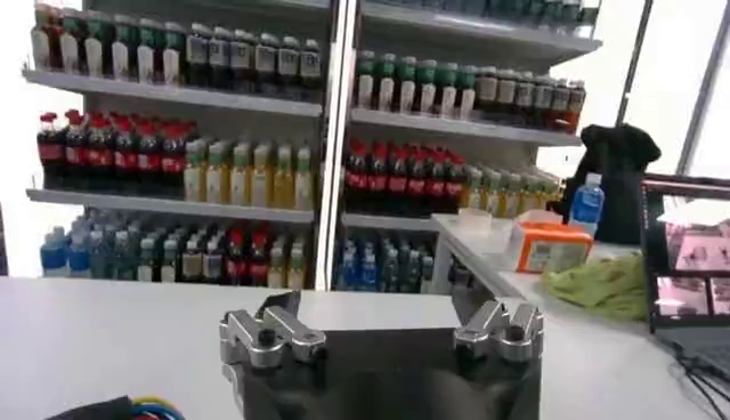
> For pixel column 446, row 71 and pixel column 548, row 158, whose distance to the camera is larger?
pixel column 548, row 158
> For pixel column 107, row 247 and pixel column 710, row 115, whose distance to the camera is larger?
pixel column 710, row 115
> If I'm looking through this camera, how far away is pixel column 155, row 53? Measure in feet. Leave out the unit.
4
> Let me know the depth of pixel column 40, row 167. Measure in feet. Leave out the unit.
4
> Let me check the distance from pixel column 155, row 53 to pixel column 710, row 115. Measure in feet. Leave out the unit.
9
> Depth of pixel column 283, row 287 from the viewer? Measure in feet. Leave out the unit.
4
